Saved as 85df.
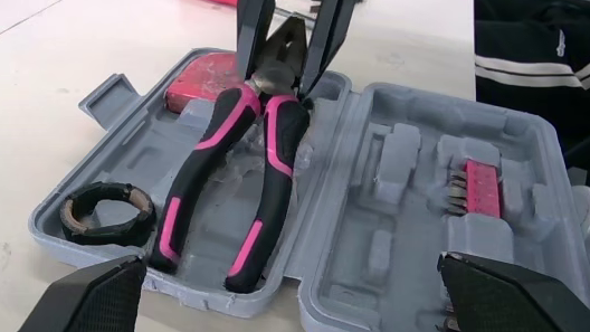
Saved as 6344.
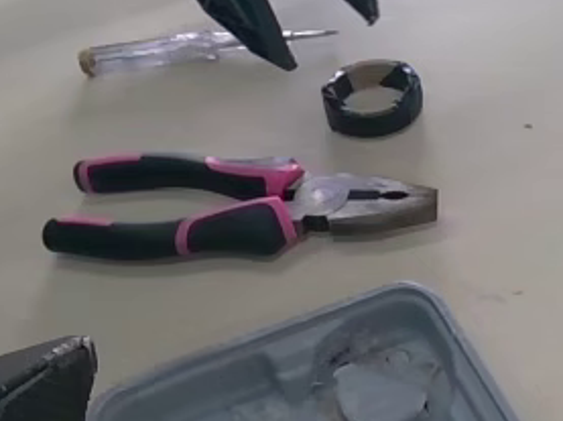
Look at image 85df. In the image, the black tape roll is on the left.
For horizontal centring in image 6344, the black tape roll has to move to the left.
